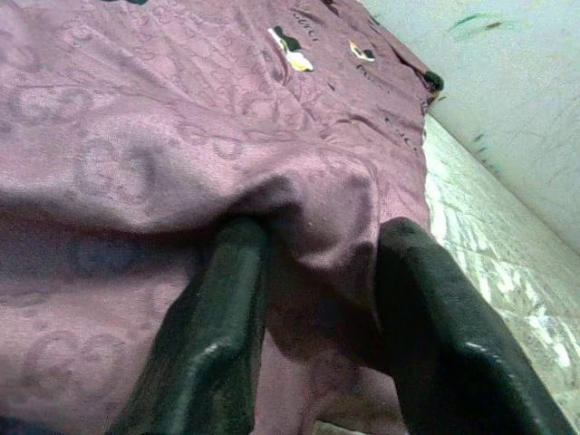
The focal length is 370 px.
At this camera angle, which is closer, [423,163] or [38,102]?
[38,102]

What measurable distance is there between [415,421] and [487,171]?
51.89 inches

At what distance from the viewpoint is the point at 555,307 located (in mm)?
608

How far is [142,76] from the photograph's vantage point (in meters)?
0.226

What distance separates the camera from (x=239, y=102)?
0.300m

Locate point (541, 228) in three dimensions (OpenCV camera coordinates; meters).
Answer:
(0.784, 0.046, 1.172)

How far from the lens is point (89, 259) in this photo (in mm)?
88

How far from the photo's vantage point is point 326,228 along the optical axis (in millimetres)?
87

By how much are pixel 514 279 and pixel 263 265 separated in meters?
0.603

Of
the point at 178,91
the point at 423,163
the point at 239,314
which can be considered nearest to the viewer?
the point at 239,314

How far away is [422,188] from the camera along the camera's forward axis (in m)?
0.486

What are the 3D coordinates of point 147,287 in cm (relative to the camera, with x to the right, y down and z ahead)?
(-3.6, 1.8, 9.2)

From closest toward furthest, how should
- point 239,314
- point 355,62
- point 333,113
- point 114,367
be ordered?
1. point 239,314
2. point 114,367
3. point 333,113
4. point 355,62

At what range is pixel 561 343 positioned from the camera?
499 mm

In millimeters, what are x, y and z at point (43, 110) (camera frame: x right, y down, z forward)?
(-60, -25, 90)

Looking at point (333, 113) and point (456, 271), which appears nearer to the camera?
point (456, 271)

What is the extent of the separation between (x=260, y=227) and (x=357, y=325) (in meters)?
0.036

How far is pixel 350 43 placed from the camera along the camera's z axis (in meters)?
0.894

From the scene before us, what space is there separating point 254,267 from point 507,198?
1250 millimetres

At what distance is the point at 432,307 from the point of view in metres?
0.063

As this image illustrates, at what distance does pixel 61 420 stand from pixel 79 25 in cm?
22.4

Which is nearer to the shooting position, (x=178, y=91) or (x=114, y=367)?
(x=114, y=367)

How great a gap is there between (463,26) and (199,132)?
1338 mm
